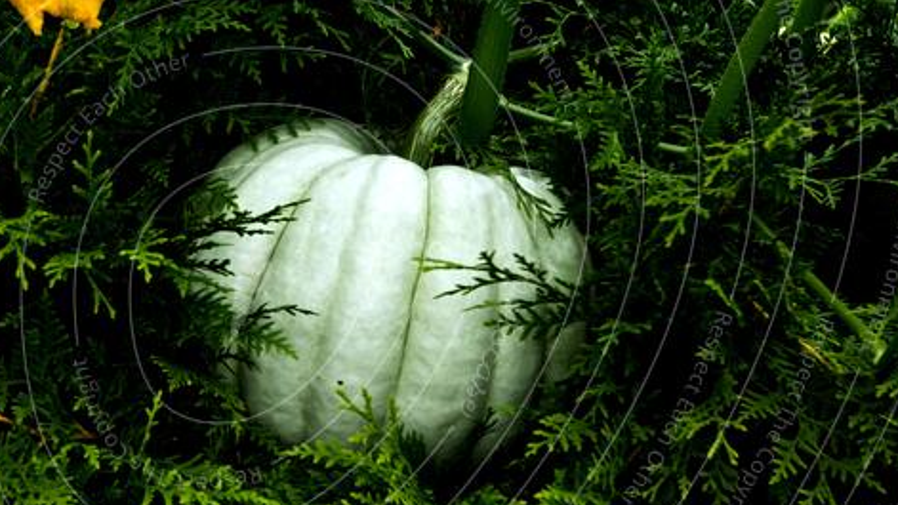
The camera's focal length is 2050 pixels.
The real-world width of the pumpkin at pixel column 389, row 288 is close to 0.9 feet.
